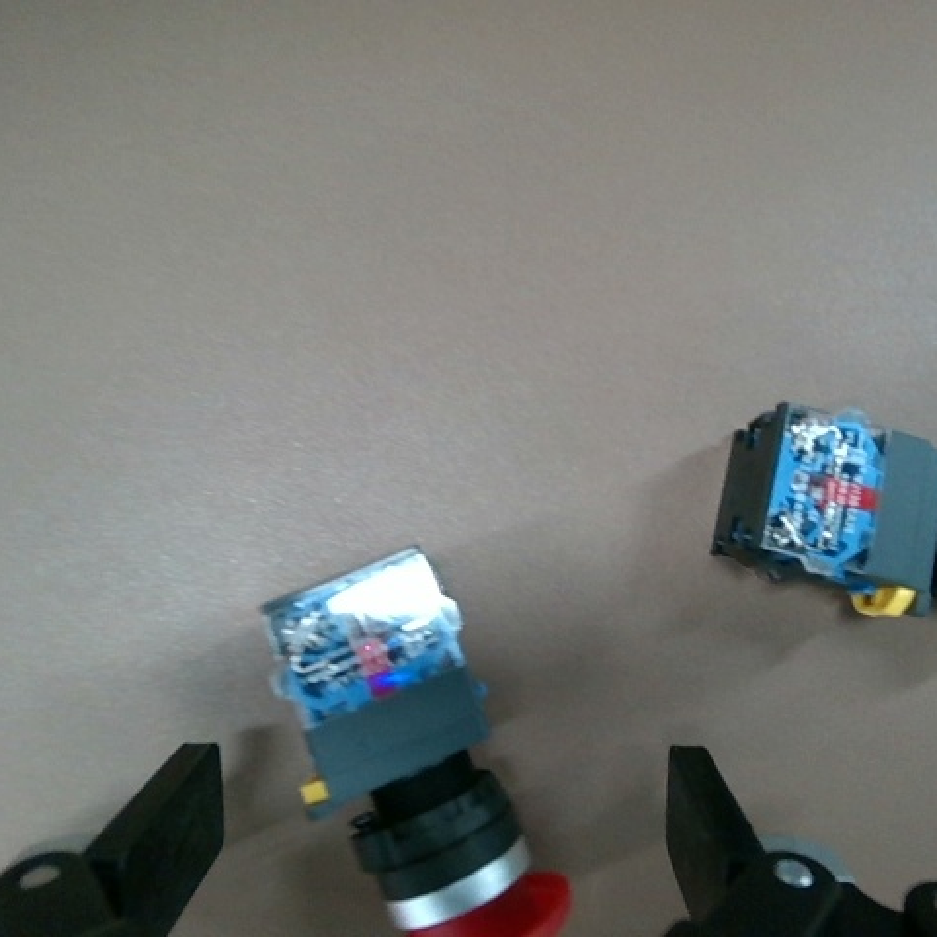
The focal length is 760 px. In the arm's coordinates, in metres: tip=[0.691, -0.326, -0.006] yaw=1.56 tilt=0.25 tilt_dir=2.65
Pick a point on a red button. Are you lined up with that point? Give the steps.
Red button: at (395, 750)
Where the gripper would land: (446, 763)
Gap right in the picture ≈ -0.011 m
Gap up in the picture ≈ 0.006 m
Picture right, in the arm's axes = (cos(yaw), sin(yaw)) = (cos(1.56), sin(1.56)) = (0.011, 1.000)
Picture up, in the arm's axes = (-sin(yaw), cos(yaw)) = (-1.000, 0.011)
Move = gap right × picture right + gap up × picture up = -0.011 × (0.011, 1.000) + 0.006 × (-1.000, 0.011) = (-0.006, -0.011) m
Goal = tip + move = (0.691, -0.326) + (-0.006, -0.011) = (0.685, -0.337) m
Length of the move = √((-0.006)² + (-0.011)²) = 0.013 m
Lined up (within 0.02 m)? 0.013 < 0.02, so yes
